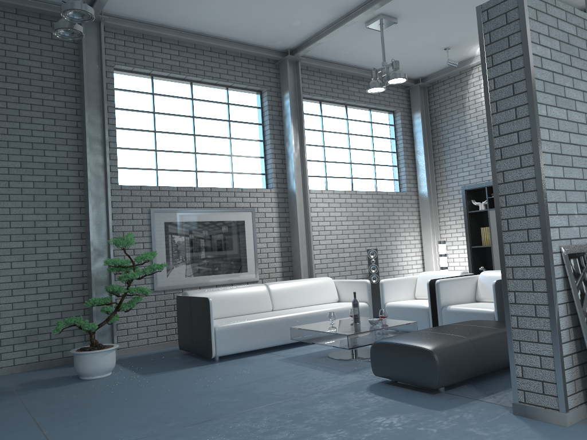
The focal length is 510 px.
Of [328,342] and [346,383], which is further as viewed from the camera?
[328,342]

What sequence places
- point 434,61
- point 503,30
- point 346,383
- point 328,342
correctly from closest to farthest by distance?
point 503,30 → point 346,383 → point 328,342 → point 434,61

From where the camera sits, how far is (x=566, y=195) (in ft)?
9.84

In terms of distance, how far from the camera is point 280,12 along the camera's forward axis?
6221 mm

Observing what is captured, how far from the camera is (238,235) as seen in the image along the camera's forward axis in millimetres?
6925

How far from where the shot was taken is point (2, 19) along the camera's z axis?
18.1ft

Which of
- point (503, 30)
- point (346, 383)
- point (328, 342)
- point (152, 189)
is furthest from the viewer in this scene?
point (152, 189)

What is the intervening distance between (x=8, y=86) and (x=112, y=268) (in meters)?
2.41

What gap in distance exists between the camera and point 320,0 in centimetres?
600

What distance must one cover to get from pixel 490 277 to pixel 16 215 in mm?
5203

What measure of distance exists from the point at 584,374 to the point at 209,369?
3176mm

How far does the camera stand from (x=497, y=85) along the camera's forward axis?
3074 millimetres

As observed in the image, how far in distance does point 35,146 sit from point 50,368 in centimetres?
241

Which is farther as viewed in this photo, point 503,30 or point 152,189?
point 152,189

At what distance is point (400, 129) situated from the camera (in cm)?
906

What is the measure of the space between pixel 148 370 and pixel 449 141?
630 cm

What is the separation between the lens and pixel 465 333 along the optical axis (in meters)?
3.86

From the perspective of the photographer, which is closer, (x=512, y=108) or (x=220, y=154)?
(x=512, y=108)

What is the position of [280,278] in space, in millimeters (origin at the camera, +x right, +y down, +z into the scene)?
(-184, 832, 7270)

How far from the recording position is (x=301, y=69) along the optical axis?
7.86 m

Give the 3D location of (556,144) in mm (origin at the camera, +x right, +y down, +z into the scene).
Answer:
(1552, -447, 2994)

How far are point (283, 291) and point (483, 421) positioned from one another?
366 cm

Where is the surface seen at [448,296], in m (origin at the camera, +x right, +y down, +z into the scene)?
(1.68, 0.83, 5.52)
